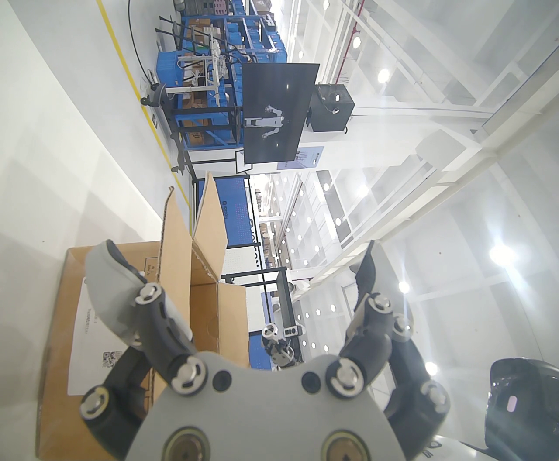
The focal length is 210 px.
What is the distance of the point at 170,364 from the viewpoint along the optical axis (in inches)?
2.62

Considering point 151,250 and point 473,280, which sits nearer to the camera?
point 151,250

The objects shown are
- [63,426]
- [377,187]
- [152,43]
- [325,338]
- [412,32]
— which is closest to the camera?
[63,426]

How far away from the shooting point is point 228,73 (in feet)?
10.005

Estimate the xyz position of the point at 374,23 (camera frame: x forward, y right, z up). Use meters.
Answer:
(3.714, 2.084, 4.071)

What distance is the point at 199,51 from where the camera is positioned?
2.969m

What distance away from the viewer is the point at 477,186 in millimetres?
3596

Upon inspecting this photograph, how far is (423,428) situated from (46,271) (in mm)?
342

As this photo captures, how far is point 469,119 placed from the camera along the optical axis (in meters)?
3.514

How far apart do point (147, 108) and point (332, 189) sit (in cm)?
455.8

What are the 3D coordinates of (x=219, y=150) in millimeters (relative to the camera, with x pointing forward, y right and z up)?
(3532, -819, 1418)

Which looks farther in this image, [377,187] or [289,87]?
[377,187]

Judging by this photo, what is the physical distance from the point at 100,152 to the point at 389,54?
5555 mm

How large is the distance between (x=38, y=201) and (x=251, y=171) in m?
3.792

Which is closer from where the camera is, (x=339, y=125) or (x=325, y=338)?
(x=339, y=125)

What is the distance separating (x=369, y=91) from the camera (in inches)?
163.03

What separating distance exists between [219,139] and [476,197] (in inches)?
182.71

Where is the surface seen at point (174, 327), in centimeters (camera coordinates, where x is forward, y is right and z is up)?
(7.8, -3.5, -3.5)

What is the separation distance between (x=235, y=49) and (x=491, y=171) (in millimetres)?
4880

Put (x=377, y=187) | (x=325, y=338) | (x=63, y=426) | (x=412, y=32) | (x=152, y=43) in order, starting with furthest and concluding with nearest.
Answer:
(x=325, y=338) → (x=377, y=187) → (x=412, y=32) → (x=152, y=43) → (x=63, y=426)

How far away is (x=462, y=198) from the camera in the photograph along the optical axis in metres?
3.797

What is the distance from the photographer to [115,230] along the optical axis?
374 mm

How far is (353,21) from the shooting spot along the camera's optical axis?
388.7 centimetres
